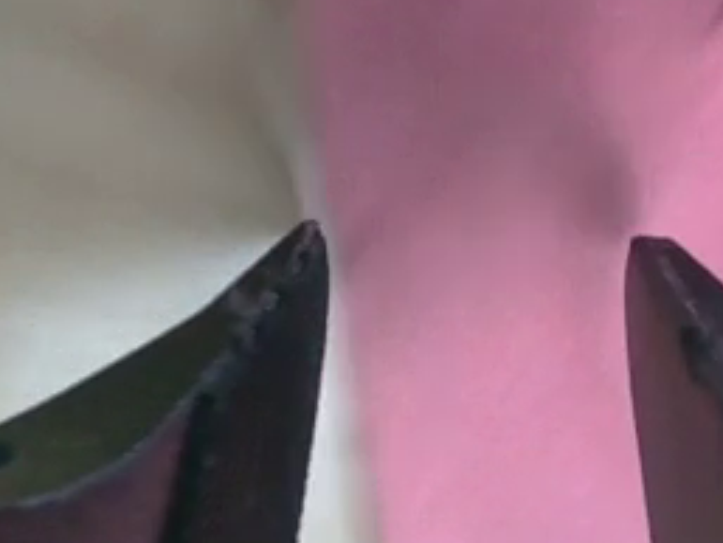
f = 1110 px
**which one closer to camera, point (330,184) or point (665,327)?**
point (665,327)

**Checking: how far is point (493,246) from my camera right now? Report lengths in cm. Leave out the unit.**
16.8

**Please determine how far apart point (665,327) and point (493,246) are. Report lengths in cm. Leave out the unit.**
5.5

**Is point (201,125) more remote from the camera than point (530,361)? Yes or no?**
no

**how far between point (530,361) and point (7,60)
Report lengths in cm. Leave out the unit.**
9.3

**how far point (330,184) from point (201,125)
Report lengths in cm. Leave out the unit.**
2.0

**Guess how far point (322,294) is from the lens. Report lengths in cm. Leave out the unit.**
14.7

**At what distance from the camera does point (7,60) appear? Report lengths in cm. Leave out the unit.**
13.6

